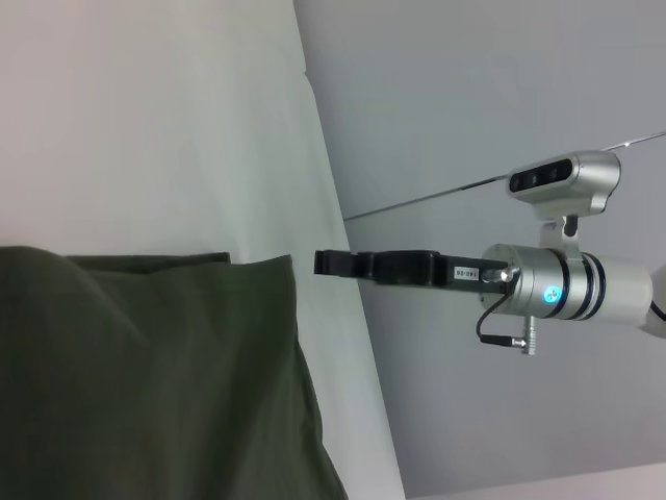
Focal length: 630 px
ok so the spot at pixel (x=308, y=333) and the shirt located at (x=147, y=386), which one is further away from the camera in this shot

spot at pixel (x=308, y=333)

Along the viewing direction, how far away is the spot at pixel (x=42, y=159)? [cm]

30.7

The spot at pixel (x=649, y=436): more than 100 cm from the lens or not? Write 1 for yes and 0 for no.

0

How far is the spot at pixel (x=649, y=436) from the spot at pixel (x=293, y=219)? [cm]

50.6

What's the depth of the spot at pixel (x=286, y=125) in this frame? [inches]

28.0

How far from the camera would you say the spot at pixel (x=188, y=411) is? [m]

0.300

